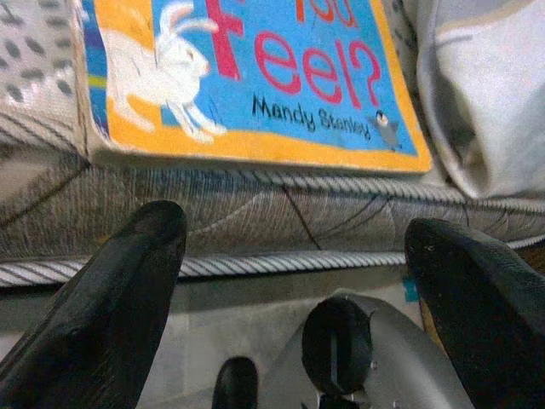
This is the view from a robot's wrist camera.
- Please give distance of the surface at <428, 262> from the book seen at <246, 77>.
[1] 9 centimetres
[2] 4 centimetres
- 1
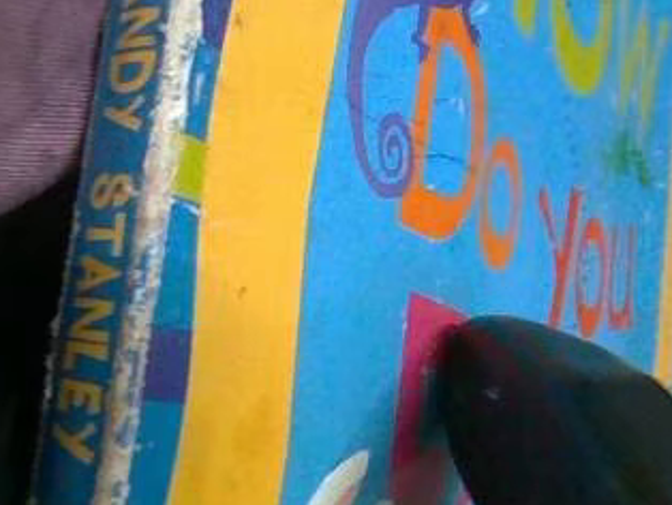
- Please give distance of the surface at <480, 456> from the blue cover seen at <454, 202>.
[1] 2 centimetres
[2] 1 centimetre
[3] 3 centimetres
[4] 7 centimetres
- 3
